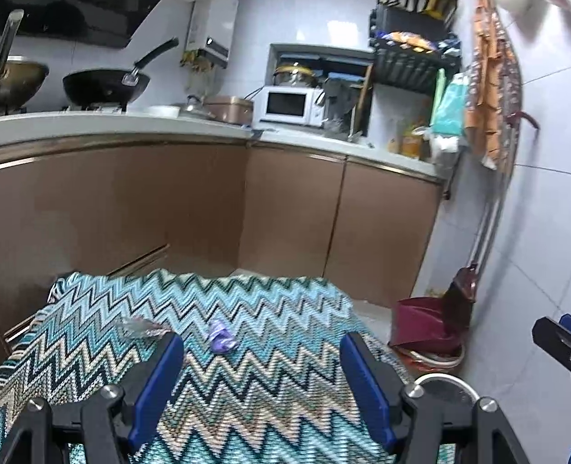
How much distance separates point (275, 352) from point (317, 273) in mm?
983

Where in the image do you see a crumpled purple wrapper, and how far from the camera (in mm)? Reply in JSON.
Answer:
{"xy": [220, 338], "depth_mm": 363}

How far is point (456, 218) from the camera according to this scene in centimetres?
94.4

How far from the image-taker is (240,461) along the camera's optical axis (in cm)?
21.0

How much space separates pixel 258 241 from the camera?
1.398 meters

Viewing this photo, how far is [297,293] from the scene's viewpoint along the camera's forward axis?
560 mm

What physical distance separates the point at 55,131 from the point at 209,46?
1.368 meters

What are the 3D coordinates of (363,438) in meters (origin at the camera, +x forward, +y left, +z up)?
(0.254, -0.099, -0.239)

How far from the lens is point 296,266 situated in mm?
1378

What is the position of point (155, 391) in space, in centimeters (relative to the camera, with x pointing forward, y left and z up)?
(7.2, 4.2, -5.1)

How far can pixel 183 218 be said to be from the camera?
878 mm

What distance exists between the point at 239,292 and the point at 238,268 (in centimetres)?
95.9

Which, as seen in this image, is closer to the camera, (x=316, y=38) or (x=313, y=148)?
(x=313, y=148)

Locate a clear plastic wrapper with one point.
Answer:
[142,327]

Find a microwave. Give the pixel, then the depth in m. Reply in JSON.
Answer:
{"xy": [289, 106], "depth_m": 1.671}

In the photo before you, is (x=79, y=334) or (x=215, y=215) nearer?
(x=79, y=334)

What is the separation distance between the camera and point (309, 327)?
461 mm

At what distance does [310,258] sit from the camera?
1345 millimetres

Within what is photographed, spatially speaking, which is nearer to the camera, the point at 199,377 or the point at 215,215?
the point at 199,377

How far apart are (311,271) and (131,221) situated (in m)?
0.923

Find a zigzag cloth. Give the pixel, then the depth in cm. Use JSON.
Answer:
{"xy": [247, 445], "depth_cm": 23.1}
